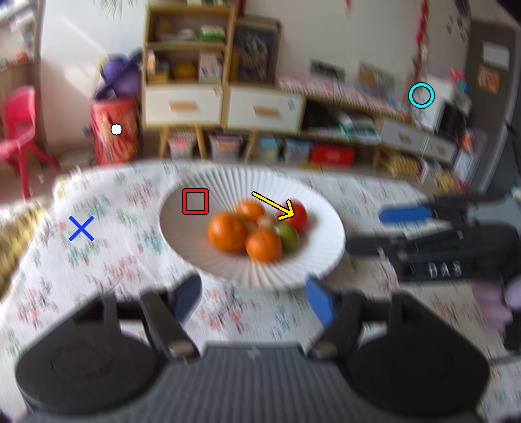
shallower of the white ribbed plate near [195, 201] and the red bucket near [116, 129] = the white ribbed plate
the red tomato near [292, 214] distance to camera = 27.3 centimetres
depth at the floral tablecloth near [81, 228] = 24.9 centimetres
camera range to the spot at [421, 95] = 128.2 centimetres
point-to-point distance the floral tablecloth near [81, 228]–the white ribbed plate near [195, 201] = 15.4 centimetres
